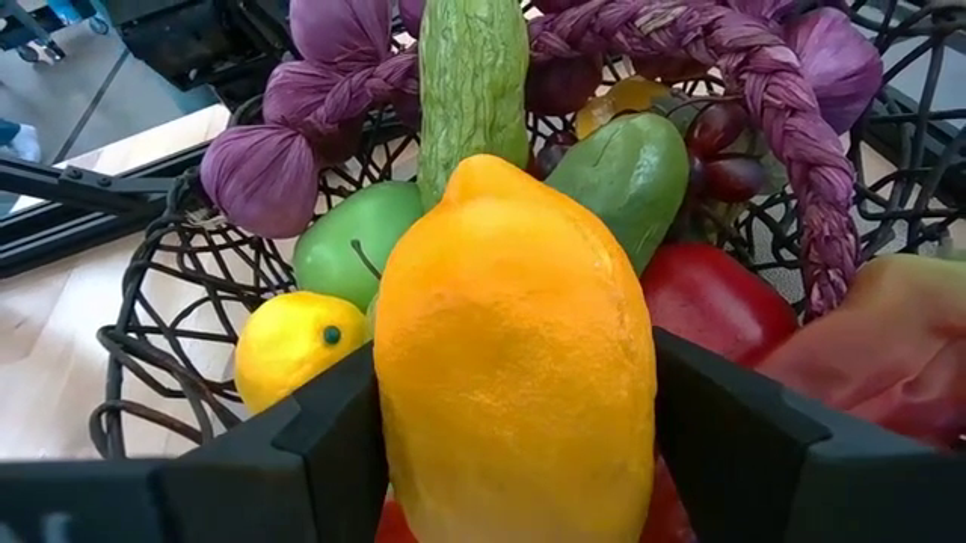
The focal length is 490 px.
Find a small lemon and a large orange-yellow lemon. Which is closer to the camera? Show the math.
Small lemon: at (304, 347), depth ≈ 17.0 cm
Large orange-yellow lemon: at (513, 347), depth ≈ 7.6 cm
Compare the depths: 7.6 < 17.0
Closer: large orange-yellow lemon
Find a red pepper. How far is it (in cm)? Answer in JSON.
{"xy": [717, 303], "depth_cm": 13.9}
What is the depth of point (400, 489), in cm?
8.8
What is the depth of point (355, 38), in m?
0.22
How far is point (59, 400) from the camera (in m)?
0.32
